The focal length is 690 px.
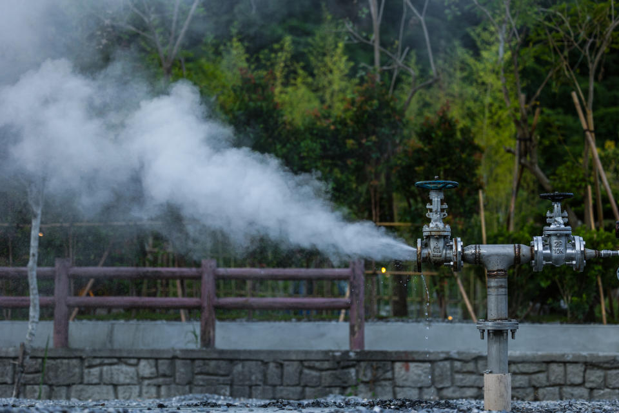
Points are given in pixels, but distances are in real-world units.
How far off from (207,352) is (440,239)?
329 cm

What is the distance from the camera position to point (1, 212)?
8.88 m

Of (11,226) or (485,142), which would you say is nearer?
(11,226)

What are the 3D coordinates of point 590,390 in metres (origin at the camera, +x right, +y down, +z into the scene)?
(2.77, 1.81, 6.79)

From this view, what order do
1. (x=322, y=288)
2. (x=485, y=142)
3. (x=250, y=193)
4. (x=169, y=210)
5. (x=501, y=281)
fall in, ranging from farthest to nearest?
(x=485, y=142) → (x=322, y=288) → (x=169, y=210) → (x=250, y=193) → (x=501, y=281)

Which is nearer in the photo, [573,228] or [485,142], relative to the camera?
[573,228]

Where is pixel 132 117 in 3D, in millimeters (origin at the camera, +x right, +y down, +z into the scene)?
(-1970, -987, 7676)

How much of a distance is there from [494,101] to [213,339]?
1058cm

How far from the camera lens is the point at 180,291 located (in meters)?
9.88

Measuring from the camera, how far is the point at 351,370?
22.6 feet

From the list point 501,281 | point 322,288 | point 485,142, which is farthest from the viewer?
point 485,142

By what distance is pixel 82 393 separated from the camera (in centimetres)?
699

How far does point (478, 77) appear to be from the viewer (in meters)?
16.7

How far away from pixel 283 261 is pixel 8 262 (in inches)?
152

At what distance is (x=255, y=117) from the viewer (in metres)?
10.9

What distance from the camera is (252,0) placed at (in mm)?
16078

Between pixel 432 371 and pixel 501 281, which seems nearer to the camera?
pixel 501 281

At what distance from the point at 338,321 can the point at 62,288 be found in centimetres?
403

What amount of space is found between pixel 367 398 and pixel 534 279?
358 centimetres

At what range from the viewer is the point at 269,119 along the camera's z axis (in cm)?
1093

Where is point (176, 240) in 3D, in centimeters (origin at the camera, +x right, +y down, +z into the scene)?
(-200, 51, 1036)

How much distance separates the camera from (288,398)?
6859 mm

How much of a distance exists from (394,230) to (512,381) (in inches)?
162
